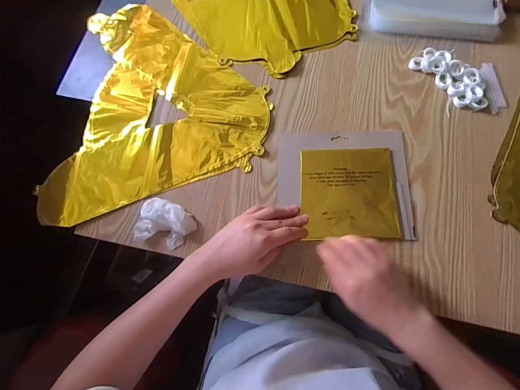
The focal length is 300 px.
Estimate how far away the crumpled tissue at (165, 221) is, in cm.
41.4
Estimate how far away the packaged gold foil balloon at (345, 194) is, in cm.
43.7
